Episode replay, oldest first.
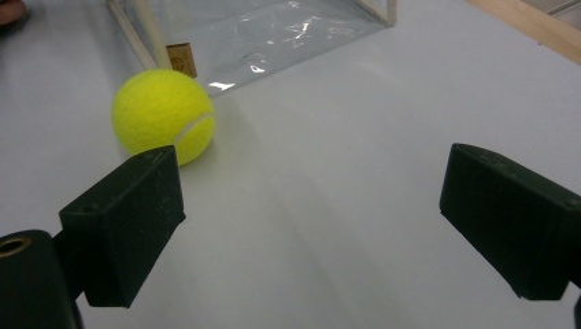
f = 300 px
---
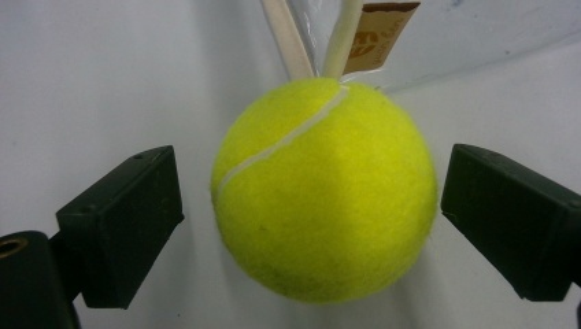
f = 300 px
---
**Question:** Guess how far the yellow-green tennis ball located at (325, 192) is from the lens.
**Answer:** 2.5 inches.

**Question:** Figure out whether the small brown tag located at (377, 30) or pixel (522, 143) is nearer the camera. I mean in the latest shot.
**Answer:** The small brown tag located at (377, 30).

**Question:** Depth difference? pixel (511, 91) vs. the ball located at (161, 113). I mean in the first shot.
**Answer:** 3.5 inches.

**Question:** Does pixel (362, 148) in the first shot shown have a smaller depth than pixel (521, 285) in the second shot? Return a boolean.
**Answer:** False

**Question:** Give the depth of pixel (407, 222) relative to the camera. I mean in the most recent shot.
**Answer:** 2.7 inches.

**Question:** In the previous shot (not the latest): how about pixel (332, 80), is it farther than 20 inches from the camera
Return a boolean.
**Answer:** False

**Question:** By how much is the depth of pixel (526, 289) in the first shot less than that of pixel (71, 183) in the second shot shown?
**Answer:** 2.4 inches.

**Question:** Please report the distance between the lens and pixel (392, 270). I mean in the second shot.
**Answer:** 2.8 inches.

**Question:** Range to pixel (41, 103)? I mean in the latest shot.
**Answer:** 5.5 inches.

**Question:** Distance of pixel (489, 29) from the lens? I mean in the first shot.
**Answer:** 12.3 inches.

